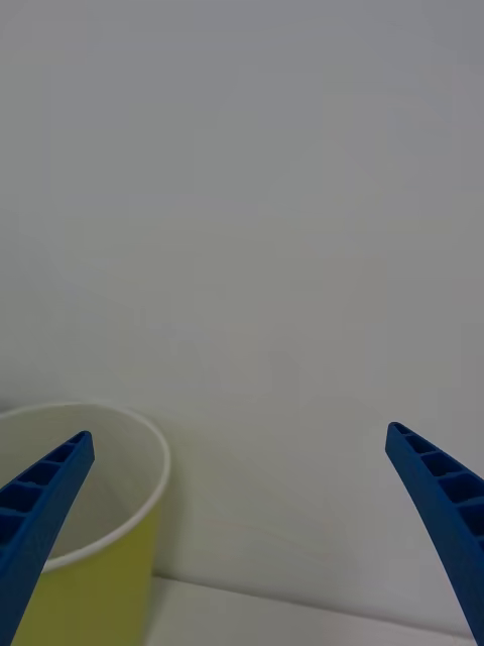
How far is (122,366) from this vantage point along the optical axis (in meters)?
0.415

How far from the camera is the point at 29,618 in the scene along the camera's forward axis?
273mm

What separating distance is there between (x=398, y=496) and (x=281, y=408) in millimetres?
158

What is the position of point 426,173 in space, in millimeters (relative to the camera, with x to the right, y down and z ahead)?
(158, -128, 330)

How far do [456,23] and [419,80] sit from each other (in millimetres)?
41

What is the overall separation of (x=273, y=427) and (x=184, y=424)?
0.313ft

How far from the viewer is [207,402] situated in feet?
1.341

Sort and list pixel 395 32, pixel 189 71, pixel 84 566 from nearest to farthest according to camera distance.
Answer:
1. pixel 84 566
2. pixel 395 32
3. pixel 189 71

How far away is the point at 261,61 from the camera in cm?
32.9

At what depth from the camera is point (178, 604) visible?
456 millimetres

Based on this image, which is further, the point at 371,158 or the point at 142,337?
the point at 142,337

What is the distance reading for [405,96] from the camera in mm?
318

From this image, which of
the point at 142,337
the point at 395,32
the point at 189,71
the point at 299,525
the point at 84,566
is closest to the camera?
the point at 84,566

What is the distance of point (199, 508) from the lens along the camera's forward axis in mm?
454

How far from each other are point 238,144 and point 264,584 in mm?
494

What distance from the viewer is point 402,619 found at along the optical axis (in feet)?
1.518

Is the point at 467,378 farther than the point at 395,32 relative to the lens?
Yes

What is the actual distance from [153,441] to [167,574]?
0.226 meters

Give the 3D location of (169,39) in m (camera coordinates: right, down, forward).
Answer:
(-0.059, -0.246, 0.337)

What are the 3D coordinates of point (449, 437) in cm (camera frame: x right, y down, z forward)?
(20.7, 10.9, 38.5)

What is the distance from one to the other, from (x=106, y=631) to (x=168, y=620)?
5.66 inches

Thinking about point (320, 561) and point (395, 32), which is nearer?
point (395, 32)

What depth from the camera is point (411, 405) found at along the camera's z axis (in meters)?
0.381
